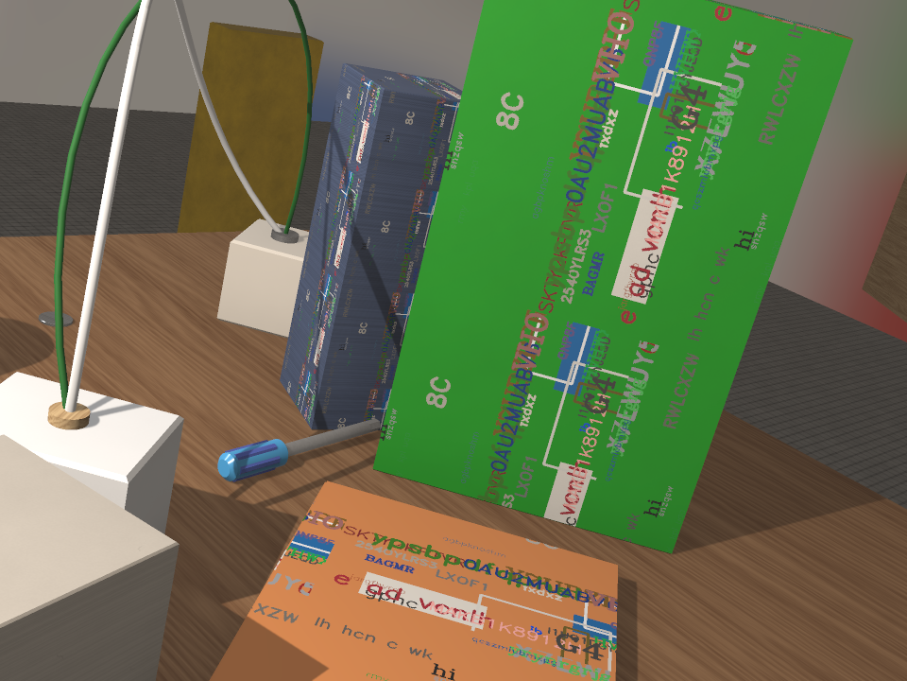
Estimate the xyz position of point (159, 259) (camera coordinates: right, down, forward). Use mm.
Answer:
(-245, -67, 936)

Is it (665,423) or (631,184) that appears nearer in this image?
(631,184)

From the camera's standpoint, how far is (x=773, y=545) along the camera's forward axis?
0.72 meters

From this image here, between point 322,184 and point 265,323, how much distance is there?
163 millimetres

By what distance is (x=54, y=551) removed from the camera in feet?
1.25

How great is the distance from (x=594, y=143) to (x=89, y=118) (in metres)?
4.97

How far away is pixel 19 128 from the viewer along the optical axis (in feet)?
15.53

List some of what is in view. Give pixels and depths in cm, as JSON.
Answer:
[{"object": "screwdriver", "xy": [280, 452], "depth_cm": 64.8}, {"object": "coin", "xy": [49, 319], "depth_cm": 77.1}]

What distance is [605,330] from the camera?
2.083 feet

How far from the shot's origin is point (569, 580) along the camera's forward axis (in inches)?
23.21

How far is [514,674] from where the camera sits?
0.50m

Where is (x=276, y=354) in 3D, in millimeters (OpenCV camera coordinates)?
(-128, 10, 812)

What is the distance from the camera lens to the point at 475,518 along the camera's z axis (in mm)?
659

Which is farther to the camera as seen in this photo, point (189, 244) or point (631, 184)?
point (189, 244)

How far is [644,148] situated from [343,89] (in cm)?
20.0

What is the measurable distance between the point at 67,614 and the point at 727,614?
385mm

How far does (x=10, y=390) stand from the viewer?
506 mm

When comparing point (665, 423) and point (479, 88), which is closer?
point (479, 88)
